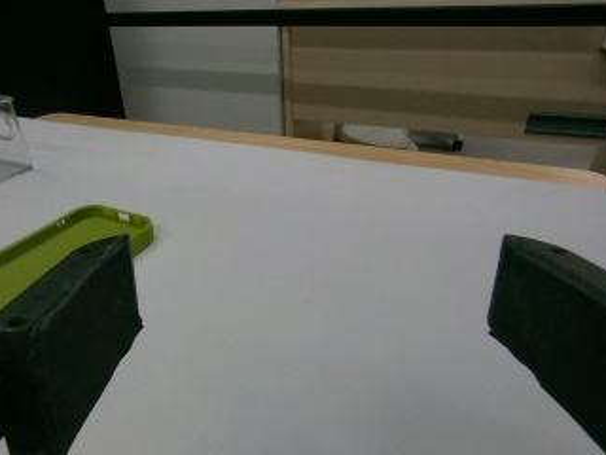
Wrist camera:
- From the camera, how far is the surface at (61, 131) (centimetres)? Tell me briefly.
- Seen from the camera, the surface at (61, 131) lies at a depth of 52.3 centimetres.
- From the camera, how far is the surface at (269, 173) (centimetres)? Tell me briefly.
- Seen from the camera, the surface at (269, 173) lies at a depth of 40.0 centimetres.
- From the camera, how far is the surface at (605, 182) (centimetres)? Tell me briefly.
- Seen from the camera, the surface at (605, 182) lies at a depth of 42.2 centimetres.
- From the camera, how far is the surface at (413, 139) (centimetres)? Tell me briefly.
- Seen from the camera, the surface at (413, 139) lies at a depth of 203.2 centimetres.
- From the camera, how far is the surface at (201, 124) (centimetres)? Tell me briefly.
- Seen from the camera, the surface at (201, 124) lies at a depth of 167.3 centimetres.
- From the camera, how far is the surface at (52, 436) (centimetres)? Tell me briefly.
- Seen from the camera, the surface at (52, 436) lies at a depth of 5.9 centimetres.
